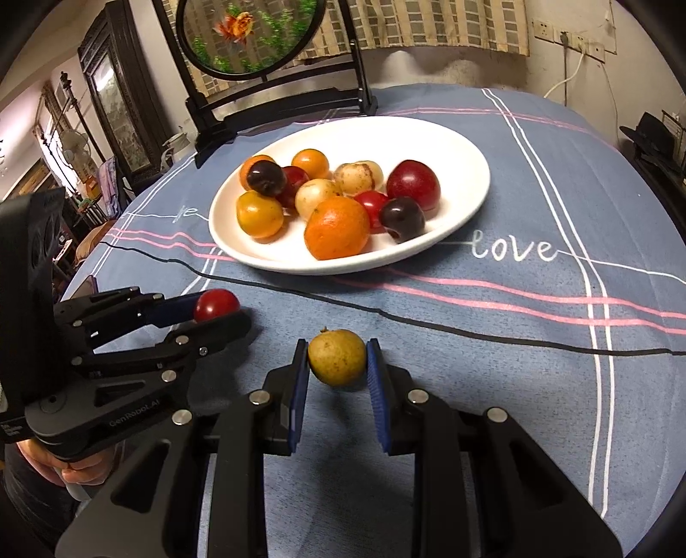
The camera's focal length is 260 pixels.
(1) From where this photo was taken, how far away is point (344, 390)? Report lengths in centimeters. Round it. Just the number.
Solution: 13
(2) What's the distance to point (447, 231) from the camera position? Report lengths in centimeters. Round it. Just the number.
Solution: 14
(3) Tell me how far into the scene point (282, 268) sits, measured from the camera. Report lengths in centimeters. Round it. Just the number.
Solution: 15
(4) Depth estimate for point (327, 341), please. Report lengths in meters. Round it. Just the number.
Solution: 0.11
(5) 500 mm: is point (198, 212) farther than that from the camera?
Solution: Nope
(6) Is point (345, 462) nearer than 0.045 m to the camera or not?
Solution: Nope
